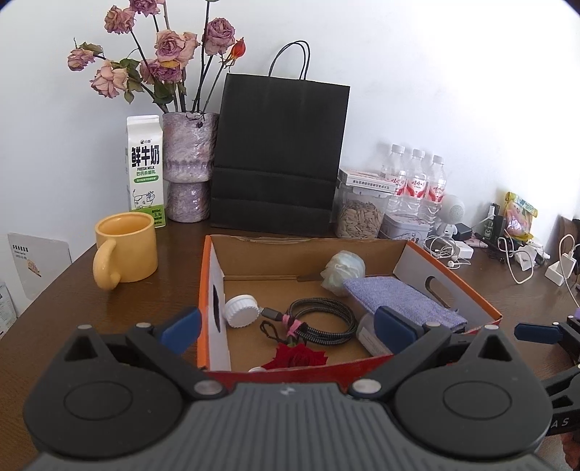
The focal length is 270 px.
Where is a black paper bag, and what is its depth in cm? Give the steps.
Location: (279, 156)
Opposite edges: (215, 148), (339, 163)
Size in the image = √((339 − 215)² + (163 − 148)²) = 125 px
Real size ≈ 25.1 cm
Distance from the camera = focal length × real size / size in the image = 270 × 25.1 / 125 = 54.2 cm
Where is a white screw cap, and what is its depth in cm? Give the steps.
Location: (241, 311)
Opposite edges: (225, 319), (257, 302)
Size in the image = √((257 − 225)² + (319 − 302)²) = 36 px
Real size ≈ 4.0 cm
Distance from the camera = focal length × real size / size in the image = 270 × 4.0 / 36 = 30.0 cm
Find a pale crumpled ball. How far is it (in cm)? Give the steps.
Location: (343, 272)
Opposite edges: (327, 290), (358, 255)
Size in the image = √((358 − 327)² + (290 − 255)²) = 47 px
Real size ≈ 6.7 cm
Distance from the camera = focal length × real size / size in the image = 270 × 6.7 / 47 = 38.5 cm
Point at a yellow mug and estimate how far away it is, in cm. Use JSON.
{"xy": [125, 248], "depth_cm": 31.8}
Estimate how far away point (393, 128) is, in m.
0.602
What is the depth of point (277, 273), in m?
0.401
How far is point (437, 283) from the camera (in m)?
0.359
